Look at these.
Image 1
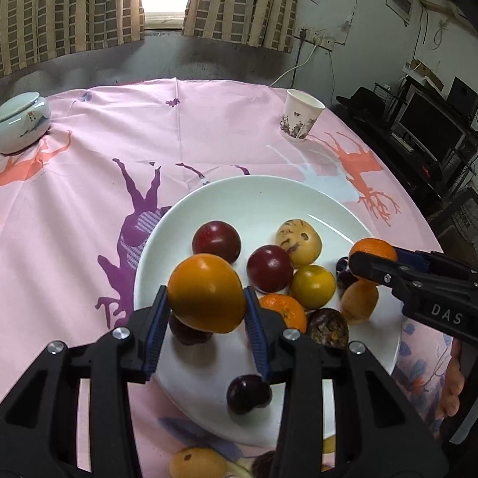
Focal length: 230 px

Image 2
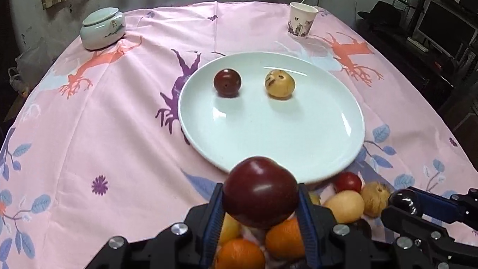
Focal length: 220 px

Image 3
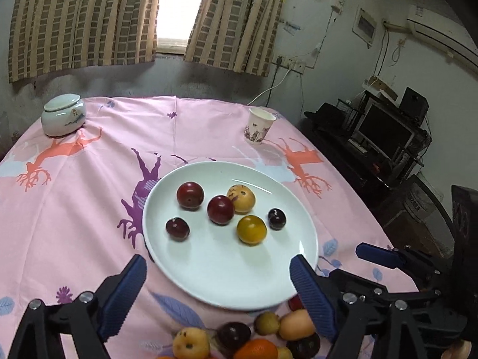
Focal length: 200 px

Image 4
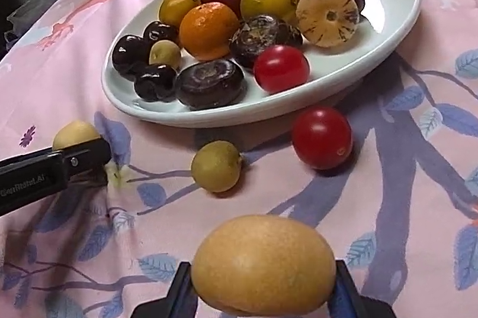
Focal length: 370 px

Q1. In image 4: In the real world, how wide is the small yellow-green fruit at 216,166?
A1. ~28 mm

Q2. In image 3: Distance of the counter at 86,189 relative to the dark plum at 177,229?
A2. ~185 mm

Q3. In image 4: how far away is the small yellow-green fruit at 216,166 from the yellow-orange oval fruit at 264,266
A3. ~98 mm

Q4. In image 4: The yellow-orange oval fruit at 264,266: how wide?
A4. ~30 mm

